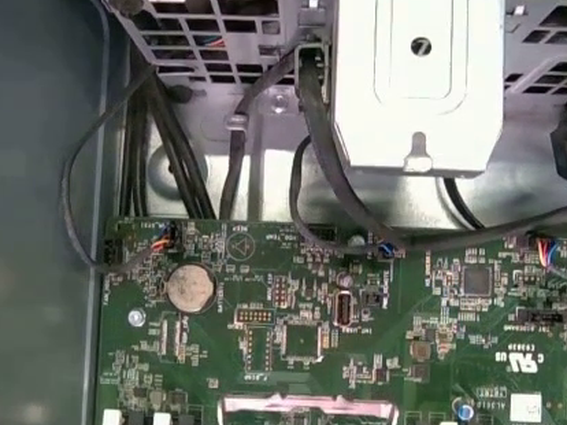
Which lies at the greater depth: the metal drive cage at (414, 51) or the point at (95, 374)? point at (95, 374)
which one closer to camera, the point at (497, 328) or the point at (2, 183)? point at (2, 183)
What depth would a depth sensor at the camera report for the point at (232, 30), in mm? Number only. 197
